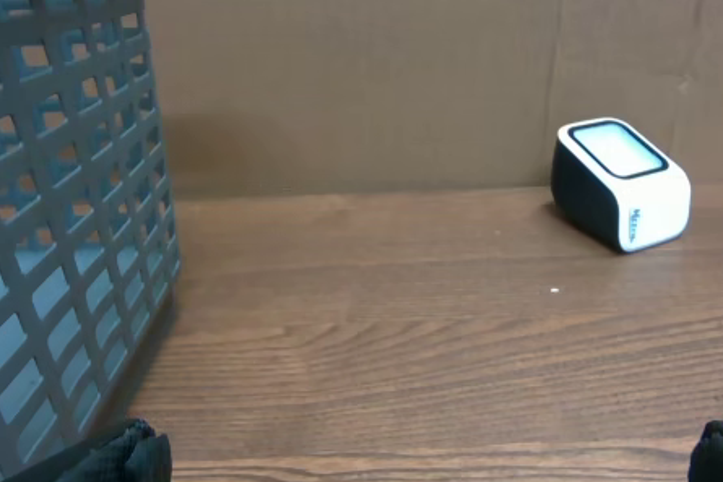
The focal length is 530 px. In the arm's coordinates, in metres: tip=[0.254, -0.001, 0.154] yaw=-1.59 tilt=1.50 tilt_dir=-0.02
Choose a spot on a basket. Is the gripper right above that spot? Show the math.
Basket: at (36, 247)
Where the gripper would land: below the image
Error right in the image: about -0.164 m
Error up in the image: about 0.136 m
Image right, in the arm's axes = (cos(yaw), sin(yaw)) = (cos(-1.59), sin(-1.59)) = (-0.019, -1.000)
Image up, in the arm's axes = (-sin(yaw), cos(yaw)) = (1.000, -0.019)
Move = error right * image right + error up * image up = -0.164 * (-0.019, -1.000) + 0.136 * (1.000, -0.019) = (0.139, 0.161) m
Target = tip + move = (0.254, -0.001) + (0.139, 0.161) = (0.393, 0.160) m
Distance to move = sqrt(0.139^2 + 0.161^2) = 0.213 m
Lined up (within 0.02 m)? 0.213 >= 0.02, so no
